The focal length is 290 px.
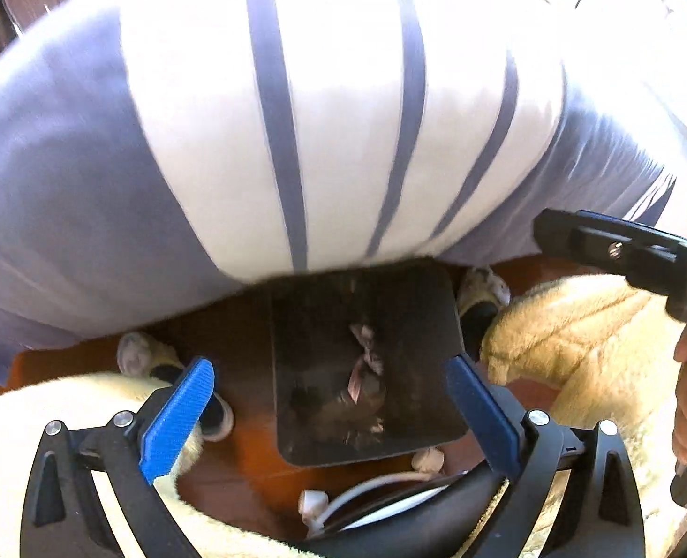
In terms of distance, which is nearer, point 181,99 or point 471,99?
point 181,99

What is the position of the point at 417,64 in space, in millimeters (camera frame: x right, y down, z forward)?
(29, -81, 85)

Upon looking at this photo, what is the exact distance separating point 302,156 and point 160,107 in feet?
0.191

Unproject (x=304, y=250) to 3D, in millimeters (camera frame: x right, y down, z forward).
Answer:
(-23, -17, 171)

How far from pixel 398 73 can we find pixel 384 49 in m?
0.012

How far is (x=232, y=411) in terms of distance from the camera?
0.410m

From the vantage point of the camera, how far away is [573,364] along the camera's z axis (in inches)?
10.06

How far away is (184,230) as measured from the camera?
0.384ft

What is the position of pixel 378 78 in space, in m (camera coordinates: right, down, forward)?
(0.013, -0.073, 0.086)

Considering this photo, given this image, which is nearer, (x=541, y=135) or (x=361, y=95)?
(x=361, y=95)

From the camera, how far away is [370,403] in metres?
0.429

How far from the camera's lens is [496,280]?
49.1 centimetres

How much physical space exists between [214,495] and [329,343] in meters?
0.347

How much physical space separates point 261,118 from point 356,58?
0.040 metres

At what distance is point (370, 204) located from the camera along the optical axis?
14.7cm

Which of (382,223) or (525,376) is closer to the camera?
(382,223)

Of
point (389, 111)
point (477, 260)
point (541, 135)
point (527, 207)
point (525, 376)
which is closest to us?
point (389, 111)

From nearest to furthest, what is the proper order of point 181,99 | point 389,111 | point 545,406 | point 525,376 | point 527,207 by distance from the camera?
point 181,99 → point 389,111 → point 527,207 → point 525,376 → point 545,406

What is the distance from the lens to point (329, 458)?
0.758 ft

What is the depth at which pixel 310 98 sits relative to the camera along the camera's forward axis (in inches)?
3.39

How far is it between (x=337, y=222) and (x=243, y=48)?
0.334 feet

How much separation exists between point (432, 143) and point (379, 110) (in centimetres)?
3.4

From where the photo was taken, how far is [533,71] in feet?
0.298
